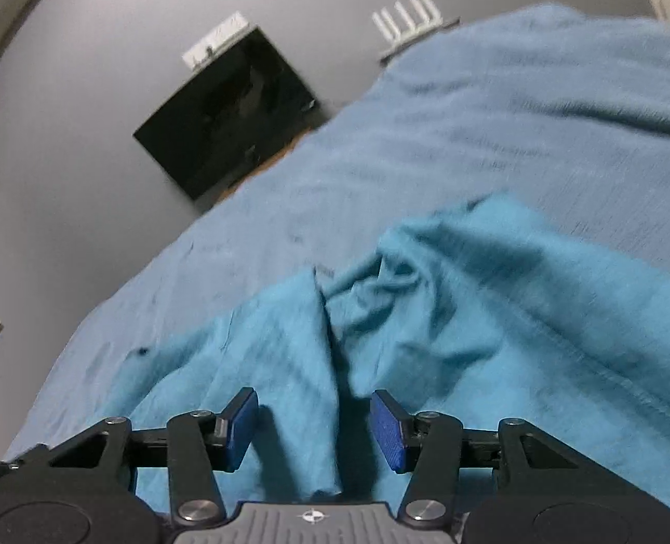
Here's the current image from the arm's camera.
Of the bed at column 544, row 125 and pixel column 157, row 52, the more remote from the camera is pixel column 157, row 52.
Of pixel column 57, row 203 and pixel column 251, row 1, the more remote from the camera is pixel column 57, row 203.
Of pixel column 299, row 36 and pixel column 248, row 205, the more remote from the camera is pixel column 299, row 36.
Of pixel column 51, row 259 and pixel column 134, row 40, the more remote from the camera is pixel column 51, row 259.
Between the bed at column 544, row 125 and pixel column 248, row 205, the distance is 1.9 ft.
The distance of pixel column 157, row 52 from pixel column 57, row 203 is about 3.6 ft.
